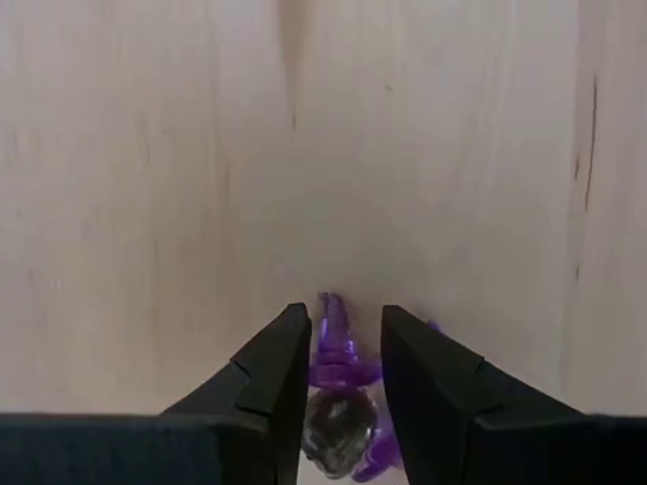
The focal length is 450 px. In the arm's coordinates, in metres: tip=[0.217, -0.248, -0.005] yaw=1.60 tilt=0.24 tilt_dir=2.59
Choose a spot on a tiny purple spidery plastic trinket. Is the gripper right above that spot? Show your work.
Tiny purple spidery plastic trinket: at (350, 444)
Going straight down, the gripper lands at: (350, 328)
Error right in the image ≈ -0.003 m
Error up in the image ≈ -0.021 m
Image right, in the arm's axes = (cos(yaw), sin(yaw)) = (cos(1.60), sin(1.60)) = (-0.029, 1.000)
Image up, in the arm's axes = (-sin(yaw), cos(yaw)) = (-1.000, -0.029)
Move = error right × image right + error up × image up = -0.003 × (-0.029, 1.000) + (-0.021) × (-1.000, -0.029) = (0.021, -0.002) m
New position = tip + move = (0.217, -0.248) + (0.021, -0.002) = (0.238, -0.250) m
Distance to move = √(0.021² + (-0.002)²) = 0.021 m
Lined up (within 0.02 m)? 0.021 ≥ 0.02, so no
